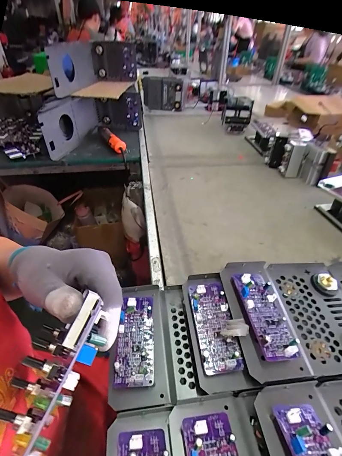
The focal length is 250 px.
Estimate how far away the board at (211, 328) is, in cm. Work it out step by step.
Endpoints: (206, 283), (224, 373)
Real size ~ 11.9 cm
Apparent size = sqrt((224 - 206)**2 + (373 - 283)**2) = 92 px
Depth = focal length * real size / apparent size = 250 * 11.9 / 92 = 32.3 cm
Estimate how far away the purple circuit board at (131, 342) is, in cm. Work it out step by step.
Endpoints: (133, 296), (133, 388)
Real size ~ 12.0 cm
Apparent size = 388 - 296 = 92 px
Depth = focal length * real size / apparent size = 250 * 12.0 / 92 = 32.6 cm
